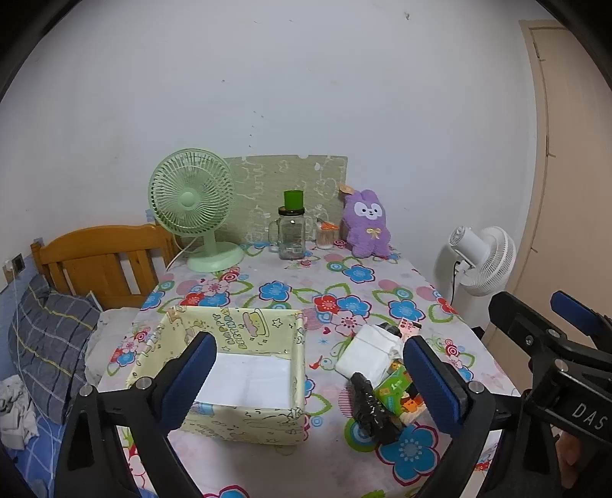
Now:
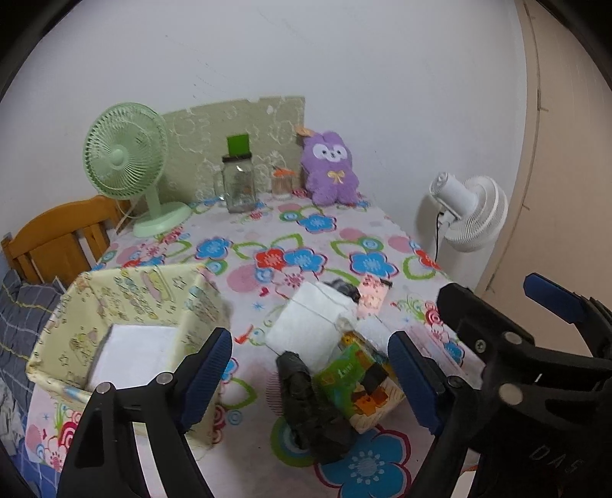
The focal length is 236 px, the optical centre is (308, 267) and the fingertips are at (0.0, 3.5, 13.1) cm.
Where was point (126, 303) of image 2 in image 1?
[219, 335]
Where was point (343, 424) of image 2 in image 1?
[396, 418]
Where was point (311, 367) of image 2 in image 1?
[372, 383]
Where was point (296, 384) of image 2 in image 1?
[368, 393]
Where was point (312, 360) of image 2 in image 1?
[372, 379]
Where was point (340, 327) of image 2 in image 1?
[391, 356]
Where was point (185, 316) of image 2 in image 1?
[300, 350]
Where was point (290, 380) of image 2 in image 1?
[364, 390]
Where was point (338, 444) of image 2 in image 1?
[397, 428]
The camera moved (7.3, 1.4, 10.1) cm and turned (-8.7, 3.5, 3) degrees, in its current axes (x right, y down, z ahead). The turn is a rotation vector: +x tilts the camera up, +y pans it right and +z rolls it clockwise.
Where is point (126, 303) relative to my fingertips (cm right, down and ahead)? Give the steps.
In image 1: (219, 335)
Lens distortion: too large to triangulate
Estimated depth ≈ 22.0 cm
Right of the camera ≈ -21.9 cm
Down from the camera ≈ 4.3 cm
Offset = (right, down, depth) − fingertips = (-21.9, 4.3, 22.0) − (0.0, 3.5, 13.1) = (-21.9, 0.8, 8.9) cm
Between the fingers? no
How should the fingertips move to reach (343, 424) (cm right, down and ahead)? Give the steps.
In image 1: (396, 418)
Lens distortion: too large to triangulate
Estimated depth ≈ 15.6 cm
Right of the camera ≈ 2.8 cm
Down from the camera ≈ 12.4 cm
Offset = (right, down, depth) − fingertips = (2.8, 12.4, 15.6) − (0.0, 3.5, 13.1) = (2.8, 8.9, 2.5) cm
Between the fingers? no
